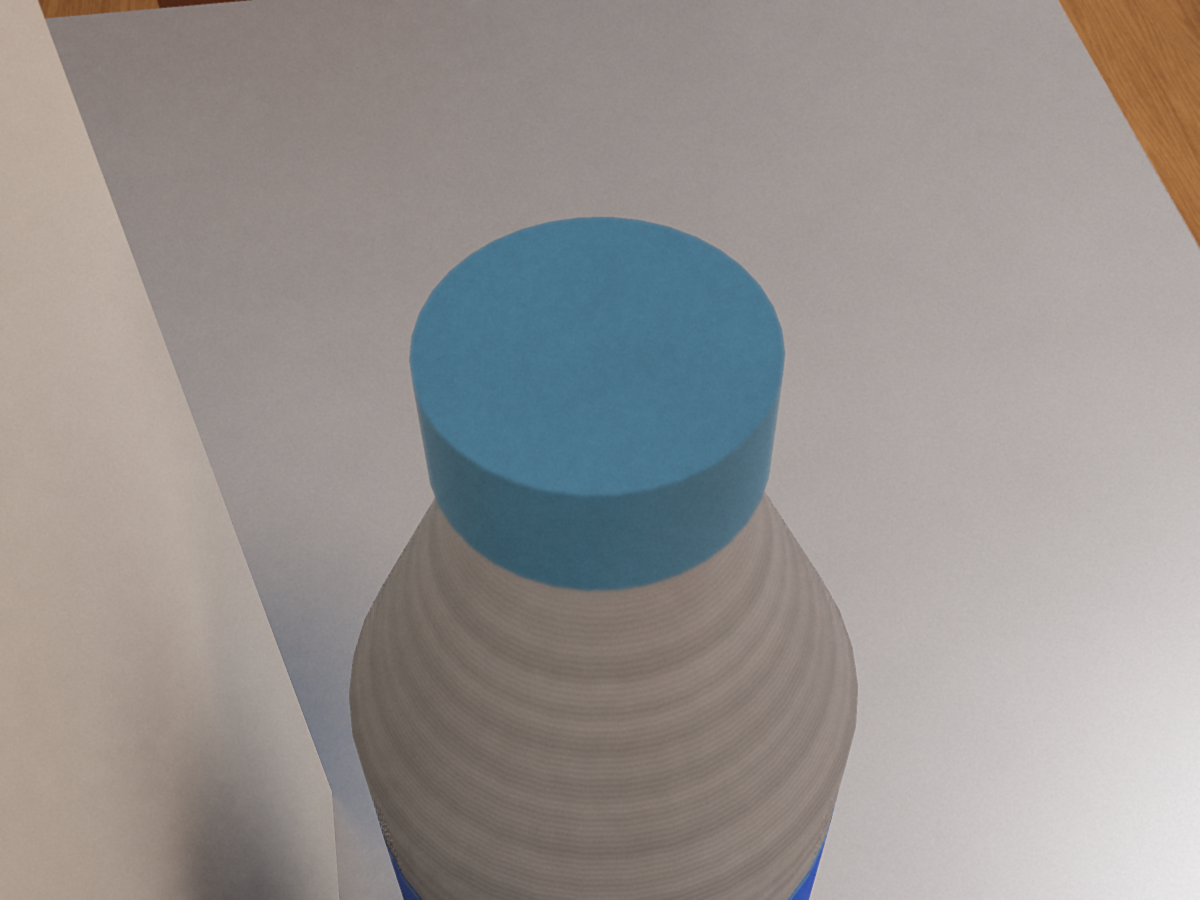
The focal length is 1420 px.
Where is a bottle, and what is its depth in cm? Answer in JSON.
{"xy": [602, 590], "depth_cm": 11.5}
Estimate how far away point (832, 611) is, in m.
0.152
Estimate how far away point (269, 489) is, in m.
0.322
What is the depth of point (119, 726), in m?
0.127
